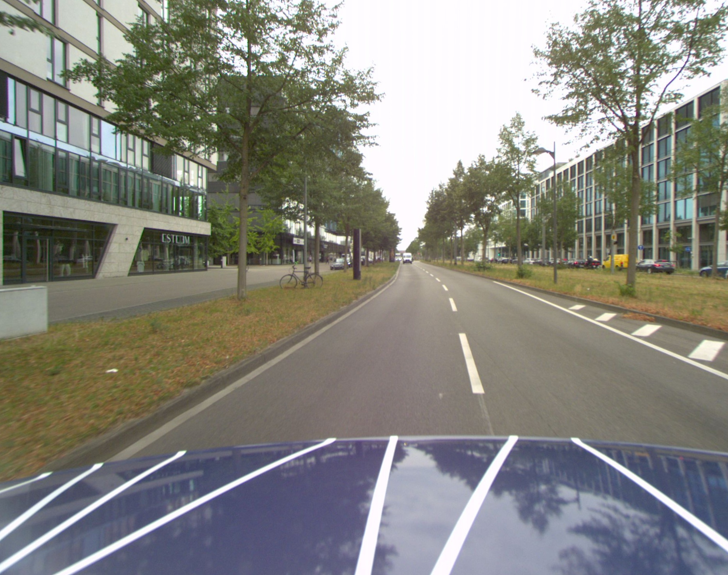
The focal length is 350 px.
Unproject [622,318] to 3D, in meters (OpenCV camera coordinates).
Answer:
(6.46, 0.76, 8.34)

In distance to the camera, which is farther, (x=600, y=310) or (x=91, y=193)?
(x=91, y=193)

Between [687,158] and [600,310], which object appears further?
[687,158]

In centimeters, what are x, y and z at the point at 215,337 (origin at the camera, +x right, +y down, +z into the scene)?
(-279, 92, 714)

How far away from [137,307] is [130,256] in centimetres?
1476

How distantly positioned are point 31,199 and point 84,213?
280 centimetres

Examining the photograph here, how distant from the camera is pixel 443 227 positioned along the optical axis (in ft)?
159

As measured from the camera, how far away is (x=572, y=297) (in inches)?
436

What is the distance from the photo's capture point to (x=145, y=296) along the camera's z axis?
15.4 m

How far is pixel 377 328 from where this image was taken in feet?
27.6

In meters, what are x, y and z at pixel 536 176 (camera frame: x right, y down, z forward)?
(9.43, -6.02, 18.01)

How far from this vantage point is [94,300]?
13.9m

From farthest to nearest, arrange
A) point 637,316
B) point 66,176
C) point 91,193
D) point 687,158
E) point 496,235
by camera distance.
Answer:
1. point 496,235
2. point 66,176
3. point 91,193
4. point 687,158
5. point 637,316

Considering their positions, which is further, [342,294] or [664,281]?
[664,281]

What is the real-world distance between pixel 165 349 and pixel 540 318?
8.19m

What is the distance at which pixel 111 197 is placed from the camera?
24462 millimetres

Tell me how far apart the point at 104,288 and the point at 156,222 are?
10745 mm

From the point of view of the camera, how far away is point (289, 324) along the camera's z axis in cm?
807

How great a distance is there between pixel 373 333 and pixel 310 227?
10829mm

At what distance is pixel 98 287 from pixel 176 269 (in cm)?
1781

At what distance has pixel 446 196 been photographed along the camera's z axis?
38.0m

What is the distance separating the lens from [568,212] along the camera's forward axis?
36.5m

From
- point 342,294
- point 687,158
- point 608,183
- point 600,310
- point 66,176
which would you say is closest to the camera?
point 600,310
